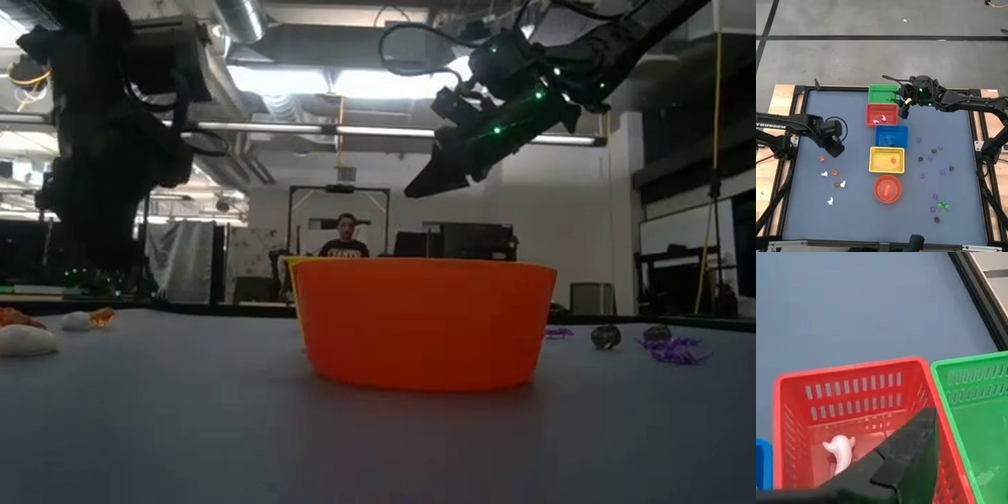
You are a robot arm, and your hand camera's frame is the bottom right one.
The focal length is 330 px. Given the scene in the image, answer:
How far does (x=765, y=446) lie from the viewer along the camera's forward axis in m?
0.224

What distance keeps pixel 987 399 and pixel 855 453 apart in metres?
0.131

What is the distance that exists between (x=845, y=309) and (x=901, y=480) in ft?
1.130

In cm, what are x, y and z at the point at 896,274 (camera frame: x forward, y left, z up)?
(43.4, -2.0, 13.5)

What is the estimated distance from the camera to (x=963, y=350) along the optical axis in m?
0.352

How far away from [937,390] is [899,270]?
9.56 inches

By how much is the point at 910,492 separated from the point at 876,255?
1.431ft

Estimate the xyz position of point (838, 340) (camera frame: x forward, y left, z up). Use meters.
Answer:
(0.360, 0.043, 0.039)

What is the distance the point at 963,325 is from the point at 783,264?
0.237m

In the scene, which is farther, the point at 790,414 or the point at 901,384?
the point at 901,384

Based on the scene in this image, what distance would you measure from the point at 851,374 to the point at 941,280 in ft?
0.752

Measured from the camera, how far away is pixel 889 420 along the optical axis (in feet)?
0.976

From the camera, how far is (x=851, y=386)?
0.903 feet

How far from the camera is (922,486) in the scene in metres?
0.080

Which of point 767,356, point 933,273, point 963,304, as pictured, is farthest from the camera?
point 933,273

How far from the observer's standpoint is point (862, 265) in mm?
444

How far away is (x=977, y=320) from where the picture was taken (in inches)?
15.04

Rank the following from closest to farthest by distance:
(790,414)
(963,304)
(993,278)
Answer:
(790,414), (963,304), (993,278)

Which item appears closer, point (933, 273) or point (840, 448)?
point (840, 448)

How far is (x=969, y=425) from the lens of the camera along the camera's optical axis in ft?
0.959

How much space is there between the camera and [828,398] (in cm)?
27.7

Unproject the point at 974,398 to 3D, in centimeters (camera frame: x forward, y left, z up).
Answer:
(30.5, -8.9, -1.9)
